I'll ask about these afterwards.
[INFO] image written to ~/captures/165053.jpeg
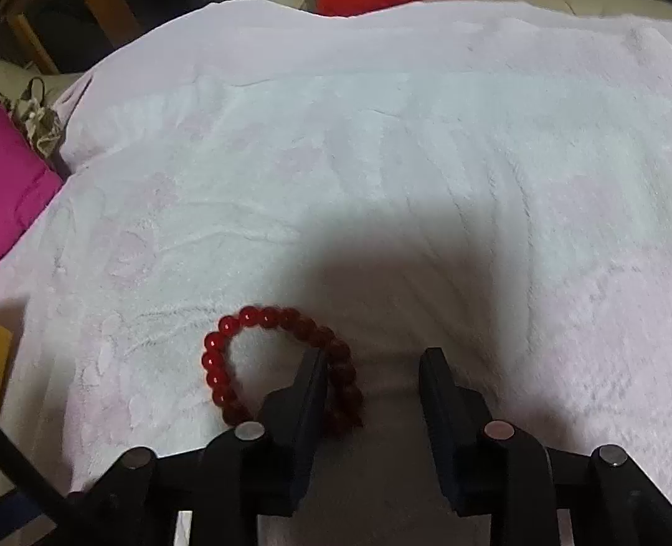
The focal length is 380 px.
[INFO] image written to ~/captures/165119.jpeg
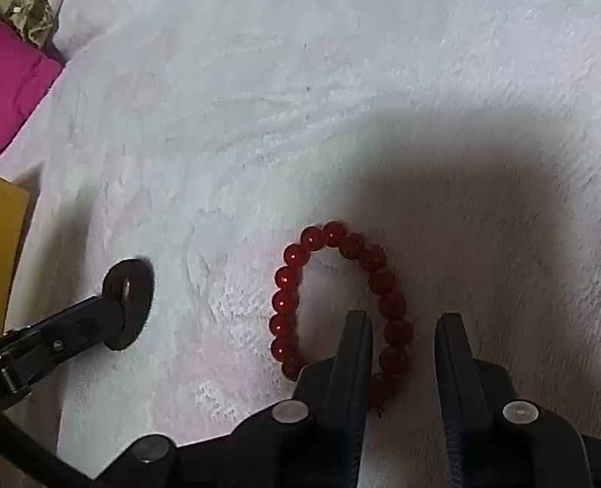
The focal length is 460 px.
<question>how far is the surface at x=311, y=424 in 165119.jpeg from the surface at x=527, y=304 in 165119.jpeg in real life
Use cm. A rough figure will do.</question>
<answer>roughly 9 centimetres</answer>
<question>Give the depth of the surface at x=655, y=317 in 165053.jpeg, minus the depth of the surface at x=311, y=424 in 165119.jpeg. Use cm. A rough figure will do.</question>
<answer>2 centimetres</answer>
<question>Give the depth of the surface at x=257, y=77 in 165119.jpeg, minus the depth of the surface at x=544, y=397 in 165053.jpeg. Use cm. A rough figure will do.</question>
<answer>16 centimetres</answer>
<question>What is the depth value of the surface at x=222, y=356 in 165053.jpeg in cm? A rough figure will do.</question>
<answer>roughly 15 centimetres</answer>
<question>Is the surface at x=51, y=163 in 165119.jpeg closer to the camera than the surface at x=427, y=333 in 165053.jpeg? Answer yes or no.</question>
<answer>no</answer>
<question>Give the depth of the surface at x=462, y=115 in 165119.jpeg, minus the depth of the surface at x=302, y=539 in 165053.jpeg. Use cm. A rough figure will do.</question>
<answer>7 centimetres</answer>
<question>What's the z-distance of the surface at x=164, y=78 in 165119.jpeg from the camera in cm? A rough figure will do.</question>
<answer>roughly 33 centimetres</answer>
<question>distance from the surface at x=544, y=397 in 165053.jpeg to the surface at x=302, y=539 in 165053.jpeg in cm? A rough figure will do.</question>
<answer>roughly 9 centimetres</answer>
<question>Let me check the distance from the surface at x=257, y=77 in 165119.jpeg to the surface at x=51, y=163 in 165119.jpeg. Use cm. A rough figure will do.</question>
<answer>roughly 27 centimetres</answer>
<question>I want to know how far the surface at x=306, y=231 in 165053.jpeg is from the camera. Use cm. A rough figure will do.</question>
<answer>roughly 18 centimetres</answer>
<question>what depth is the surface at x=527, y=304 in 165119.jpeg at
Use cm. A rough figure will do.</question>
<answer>roughly 13 centimetres</answer>
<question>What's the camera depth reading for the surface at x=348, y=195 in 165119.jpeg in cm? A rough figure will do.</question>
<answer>roughly 19 centimetres</answer>
